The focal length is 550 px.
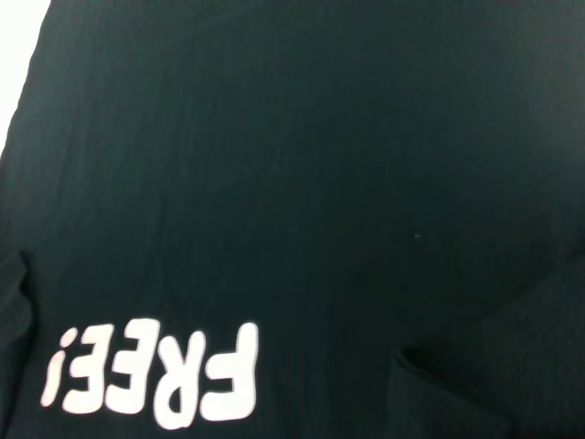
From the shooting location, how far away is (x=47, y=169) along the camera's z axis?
0.492 meters

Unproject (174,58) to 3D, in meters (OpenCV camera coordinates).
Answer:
(-0.098, -0.127, 0.438)

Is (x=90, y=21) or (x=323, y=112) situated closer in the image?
(x=323, y=112)

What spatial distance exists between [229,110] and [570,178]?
22.2cm

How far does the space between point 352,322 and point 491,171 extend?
0.302 feet

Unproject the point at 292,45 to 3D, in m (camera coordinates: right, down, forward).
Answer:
(-0.004, -0.113, 0.359)

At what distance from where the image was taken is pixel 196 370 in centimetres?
30.1

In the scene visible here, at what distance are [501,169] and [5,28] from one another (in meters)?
0.688

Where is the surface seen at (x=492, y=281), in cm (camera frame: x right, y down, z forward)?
(7.9, 2.5, 22.7)

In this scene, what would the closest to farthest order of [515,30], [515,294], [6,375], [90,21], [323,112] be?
1. [515,294]
2. [515,30]
3. [323,112]
4. [6,375]
5. [90,21]

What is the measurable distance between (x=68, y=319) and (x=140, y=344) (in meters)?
0.085

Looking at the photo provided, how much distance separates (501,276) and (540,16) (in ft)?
0.415

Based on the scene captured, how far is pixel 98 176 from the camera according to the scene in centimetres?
43.8

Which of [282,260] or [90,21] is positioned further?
[90,21]

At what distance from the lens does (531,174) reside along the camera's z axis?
0.767 ft

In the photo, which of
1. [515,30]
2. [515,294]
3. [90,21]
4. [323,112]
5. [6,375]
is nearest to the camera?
[515,294]

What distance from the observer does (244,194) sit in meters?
0.333

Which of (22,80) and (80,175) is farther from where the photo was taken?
(22,80)

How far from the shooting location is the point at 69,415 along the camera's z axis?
34.9 cm

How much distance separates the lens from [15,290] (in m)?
0.437

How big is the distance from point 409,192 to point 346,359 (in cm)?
8.4

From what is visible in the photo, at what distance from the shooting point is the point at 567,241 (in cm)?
21.4

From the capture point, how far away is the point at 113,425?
1.057 feet
